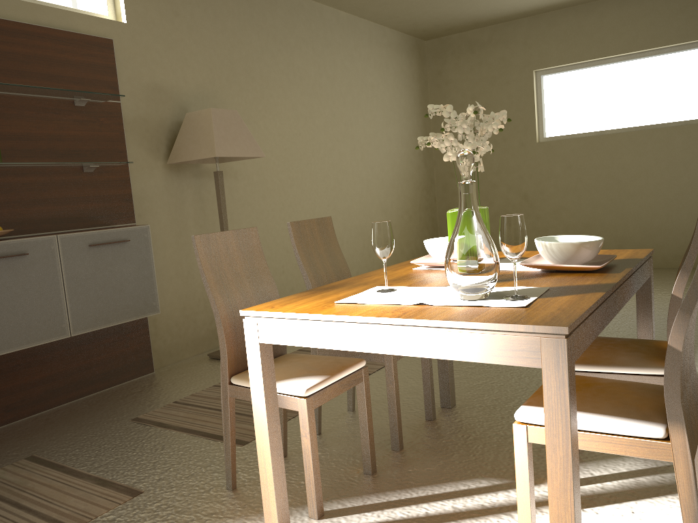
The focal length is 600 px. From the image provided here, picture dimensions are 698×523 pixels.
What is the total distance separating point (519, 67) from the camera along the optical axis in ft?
23.7

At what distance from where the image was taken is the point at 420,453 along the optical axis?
2573mm

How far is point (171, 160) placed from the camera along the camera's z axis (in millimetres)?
4267

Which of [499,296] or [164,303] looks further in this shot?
[164,303]

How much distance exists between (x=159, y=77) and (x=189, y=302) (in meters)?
1.64

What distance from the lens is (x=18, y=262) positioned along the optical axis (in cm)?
310

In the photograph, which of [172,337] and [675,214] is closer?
[172,337]

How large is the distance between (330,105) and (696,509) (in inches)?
204

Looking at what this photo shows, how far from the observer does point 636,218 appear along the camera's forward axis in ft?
22.2

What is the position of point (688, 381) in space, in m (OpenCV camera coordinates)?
(0.91, 0.32, 1.63)

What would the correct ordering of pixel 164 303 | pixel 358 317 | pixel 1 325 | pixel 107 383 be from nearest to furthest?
1. pixel 358 317
2. pixel 1 325
3. pixel 107 383
4. pixel 164 303

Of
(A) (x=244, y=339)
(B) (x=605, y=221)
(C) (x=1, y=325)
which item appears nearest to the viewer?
(A) (x=244, y=339)

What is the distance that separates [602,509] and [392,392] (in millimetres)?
910

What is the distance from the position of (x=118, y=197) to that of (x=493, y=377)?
264 centimetres

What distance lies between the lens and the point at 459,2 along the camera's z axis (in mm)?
6294

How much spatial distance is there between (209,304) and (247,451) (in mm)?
2112

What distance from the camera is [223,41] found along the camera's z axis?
484cm

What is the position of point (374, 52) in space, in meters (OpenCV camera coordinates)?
(0.29, -2.35, 6.78)

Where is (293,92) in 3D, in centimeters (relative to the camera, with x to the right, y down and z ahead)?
(-51, -156, 558)

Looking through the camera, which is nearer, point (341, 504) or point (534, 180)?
point (341, 504)

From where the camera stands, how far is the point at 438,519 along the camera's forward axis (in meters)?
2.05

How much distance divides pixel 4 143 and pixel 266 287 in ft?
6.43

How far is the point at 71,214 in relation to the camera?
12.2 ft
